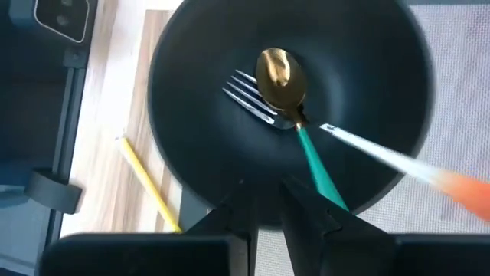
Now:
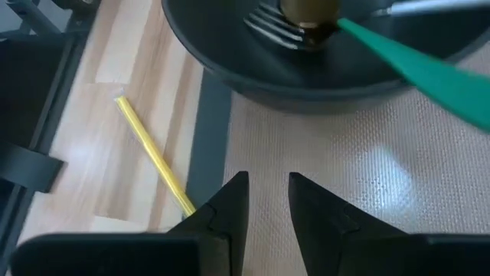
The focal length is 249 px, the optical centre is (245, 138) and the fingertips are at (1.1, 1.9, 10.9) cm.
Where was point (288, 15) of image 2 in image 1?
[261, 95]
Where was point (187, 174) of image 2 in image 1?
[179, 209]
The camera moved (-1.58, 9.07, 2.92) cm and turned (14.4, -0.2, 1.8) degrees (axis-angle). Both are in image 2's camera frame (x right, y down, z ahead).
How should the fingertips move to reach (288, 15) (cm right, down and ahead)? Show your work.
Match in image 1: (261, 95)
Lens distortion: small
Corrected for the turn = (261, 95) rotated by (-14.4, 0.2, -1.8) degrees = (261, 158)
Parallax in y = 158 - 15 = 143 px
Pixels from centre = 158 - 138 = 20 px
Depth = (focal length * move down - pixels from centre * move ahead) / parallax = (249 * 9.07 - 20 * 2.92) / 143 = (2258.43 - 58.4) / 143 = 2200.03 / 143 = 15.4 cm
Right of the camera = (x - centre x) * depth / focal length = (288 - 245) * 15.4 / 249 = 2.7 cm
Down from the camera = (y - centre y) * depth / focal length = (15 - 138) * 15.4 / 249 = -7.6 cm
From the fingertips = (right, down, depth) - fingertips = (2.7, -7.6, 15.4) - (1.1, 1.9, 10.9) = (1.6, -9.5, 4.5) cm
Would the fingertips close on that exact spot? no
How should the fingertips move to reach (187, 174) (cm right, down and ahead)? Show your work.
Match in image 1: (179, 209)
Lens distortion: small
Corrected for the turn = (179, 209) rotated by (-14.4, 0.2, -1.8) degrees = (176, 286)
Parallax in y = 286 - 174 = 112 px
Pixels from centre = 286 - 138 = 148 px
Depth = (focal length * move down - pixels from centre * move ahead) / parallax = (249 * 9.07 - 148 * 2.92) / 112 = (2258.43 - 432.16) / 112 = 1826.27 / 112 = 16.3 cm
Right of the camera = (x - centre x) * depth / focal length = (187 - 245) * 16.3 / 249 = -3.8 cm
Down from the camera = (y - centre y) * depth / focal length = (174 - 138) * 16.3 / 249 = 2.4 cm
From the fingertips = (right, down, depth) - fingertips = (-3.8, 2.4, 16.3) - (1.1, 1.9, 10.9) = (-4.9, 0.5, 5.4) cm
Would the fingertips close on that exact spot? no
